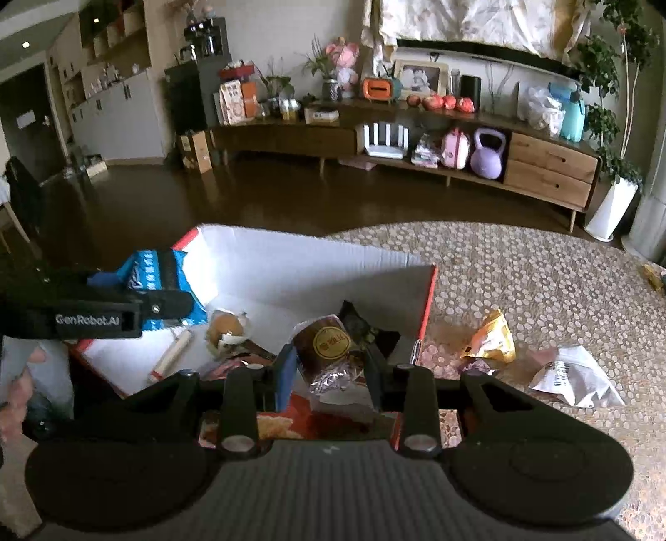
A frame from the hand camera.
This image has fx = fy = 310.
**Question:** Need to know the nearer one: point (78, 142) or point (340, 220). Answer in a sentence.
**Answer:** Point (340, 220) is closer.

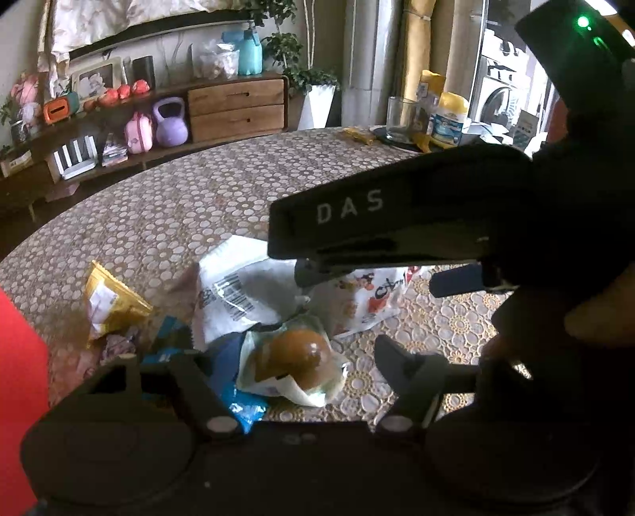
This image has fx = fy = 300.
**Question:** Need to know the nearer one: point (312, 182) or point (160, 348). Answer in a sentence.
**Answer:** Point (160, 348) is closer.

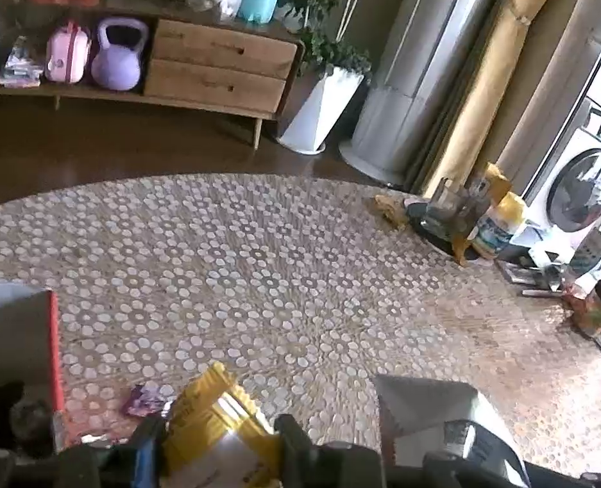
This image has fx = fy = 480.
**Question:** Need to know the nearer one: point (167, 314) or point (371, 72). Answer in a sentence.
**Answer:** Point (167, 314) is closer.

